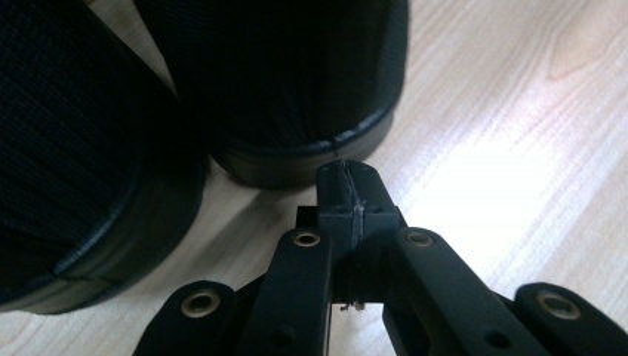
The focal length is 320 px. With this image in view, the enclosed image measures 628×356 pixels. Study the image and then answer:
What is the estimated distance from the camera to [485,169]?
0.141 metres

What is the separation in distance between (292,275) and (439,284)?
2.8 cm

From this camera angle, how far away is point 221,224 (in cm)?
13.0

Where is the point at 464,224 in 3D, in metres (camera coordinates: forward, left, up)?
(0.136, -0.064, -0.020)

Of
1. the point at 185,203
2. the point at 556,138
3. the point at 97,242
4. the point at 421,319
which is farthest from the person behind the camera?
the point at 556,138

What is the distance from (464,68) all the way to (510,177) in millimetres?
54

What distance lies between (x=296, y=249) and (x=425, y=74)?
114 mm

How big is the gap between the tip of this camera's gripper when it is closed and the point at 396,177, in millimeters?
37

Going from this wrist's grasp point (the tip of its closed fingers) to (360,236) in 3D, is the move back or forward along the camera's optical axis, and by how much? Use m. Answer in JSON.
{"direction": "back", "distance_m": 0.033}

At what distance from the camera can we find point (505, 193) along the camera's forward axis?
14.0 cm

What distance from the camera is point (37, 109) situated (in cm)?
7.9

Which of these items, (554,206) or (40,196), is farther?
(554,206)

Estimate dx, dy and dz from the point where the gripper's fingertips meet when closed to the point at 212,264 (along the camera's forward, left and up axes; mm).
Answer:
(14, 50, -27)

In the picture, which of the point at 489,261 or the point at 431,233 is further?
the point at 489,261

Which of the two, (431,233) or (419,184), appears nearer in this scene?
(431,233)

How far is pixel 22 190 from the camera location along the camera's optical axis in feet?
0.243

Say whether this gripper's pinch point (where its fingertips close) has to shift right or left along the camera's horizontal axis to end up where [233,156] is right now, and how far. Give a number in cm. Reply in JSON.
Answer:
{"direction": "left", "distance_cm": 3.8}

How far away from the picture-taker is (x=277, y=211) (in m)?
0.133

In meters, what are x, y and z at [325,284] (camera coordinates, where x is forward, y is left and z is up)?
(0.061, -0.002, -0.020)

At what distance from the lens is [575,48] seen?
6.12 inches

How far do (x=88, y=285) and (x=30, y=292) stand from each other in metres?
0.014

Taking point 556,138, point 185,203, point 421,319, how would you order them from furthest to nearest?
point 556,138
point 185,203
point 421,319

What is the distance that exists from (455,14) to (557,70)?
5.6 centimetres

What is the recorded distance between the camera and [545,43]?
155 mm

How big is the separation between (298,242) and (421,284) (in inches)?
1.11

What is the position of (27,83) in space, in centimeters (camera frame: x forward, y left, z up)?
(7.8, 7.0, 2.3)

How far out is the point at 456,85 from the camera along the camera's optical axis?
0.486 feet
